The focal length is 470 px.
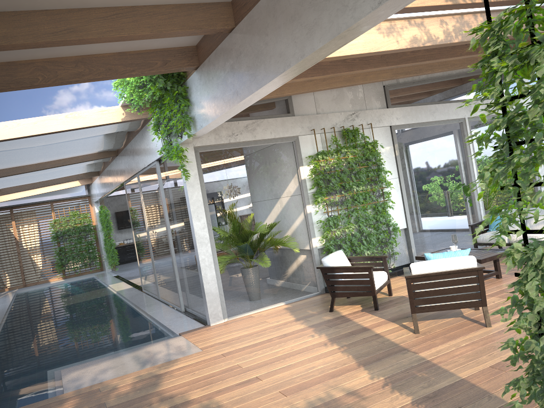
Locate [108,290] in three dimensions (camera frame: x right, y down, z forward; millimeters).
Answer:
(-4669, 2459, 13422)

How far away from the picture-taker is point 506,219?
2.36m

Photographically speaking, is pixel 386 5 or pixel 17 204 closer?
pixel 386 5

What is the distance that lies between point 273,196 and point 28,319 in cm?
707

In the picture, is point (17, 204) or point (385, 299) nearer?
point (385, 299)

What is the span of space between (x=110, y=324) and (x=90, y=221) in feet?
36.7

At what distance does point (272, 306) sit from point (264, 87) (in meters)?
4.08

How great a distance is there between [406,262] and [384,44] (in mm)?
4375

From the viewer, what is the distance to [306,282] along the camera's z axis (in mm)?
7744

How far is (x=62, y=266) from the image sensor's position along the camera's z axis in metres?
18.3

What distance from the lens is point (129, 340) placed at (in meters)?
7.24

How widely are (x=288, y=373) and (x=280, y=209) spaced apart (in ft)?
11.3

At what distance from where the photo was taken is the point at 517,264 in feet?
7.41

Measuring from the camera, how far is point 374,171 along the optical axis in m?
8.28

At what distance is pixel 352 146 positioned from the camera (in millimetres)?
8128

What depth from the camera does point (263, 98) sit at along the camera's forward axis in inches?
277

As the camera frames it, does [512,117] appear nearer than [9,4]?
Yes

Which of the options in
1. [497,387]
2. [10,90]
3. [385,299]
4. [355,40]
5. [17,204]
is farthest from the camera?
[17,204]

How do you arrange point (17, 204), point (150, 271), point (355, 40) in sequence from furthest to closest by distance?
point (17, 204) → point (150, 271) → point (355, 40)

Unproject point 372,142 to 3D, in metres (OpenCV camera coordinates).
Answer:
(1.78, -1.09, 8.33)

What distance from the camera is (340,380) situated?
418cm

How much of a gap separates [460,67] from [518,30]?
7.32 metres

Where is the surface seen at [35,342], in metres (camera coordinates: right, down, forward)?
(-4.14, 2.42, 8.25)
